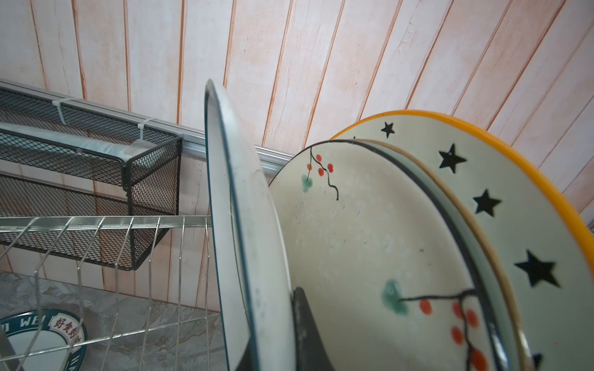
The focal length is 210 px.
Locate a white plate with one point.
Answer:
[254, 225]

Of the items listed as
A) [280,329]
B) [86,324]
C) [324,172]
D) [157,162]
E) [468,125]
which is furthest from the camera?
[86,324]

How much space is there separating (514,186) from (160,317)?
0.581 m

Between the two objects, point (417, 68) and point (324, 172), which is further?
point (417, 68)

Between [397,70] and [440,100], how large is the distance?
0.285ft

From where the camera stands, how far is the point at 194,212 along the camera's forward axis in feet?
1.344

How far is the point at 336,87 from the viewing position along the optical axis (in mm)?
324

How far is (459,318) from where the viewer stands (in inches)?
3.14

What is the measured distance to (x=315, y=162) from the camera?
0.521 feet

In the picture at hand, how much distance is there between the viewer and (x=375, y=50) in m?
0.304

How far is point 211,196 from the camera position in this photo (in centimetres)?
18.3

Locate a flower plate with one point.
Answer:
[370, 240]

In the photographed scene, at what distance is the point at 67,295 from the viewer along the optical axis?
1.451 feet

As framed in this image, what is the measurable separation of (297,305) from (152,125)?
319mm

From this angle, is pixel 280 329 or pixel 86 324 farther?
pixel 86 324

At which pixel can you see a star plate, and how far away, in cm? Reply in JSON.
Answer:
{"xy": [514, 209], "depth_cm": 9.3}

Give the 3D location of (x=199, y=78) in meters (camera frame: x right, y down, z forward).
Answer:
(-0.131, -0.149, 0.319)

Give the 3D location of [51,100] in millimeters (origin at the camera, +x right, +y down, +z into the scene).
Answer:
(-322, -105, 285)

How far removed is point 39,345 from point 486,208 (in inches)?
25.21

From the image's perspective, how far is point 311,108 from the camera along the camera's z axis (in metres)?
0.335
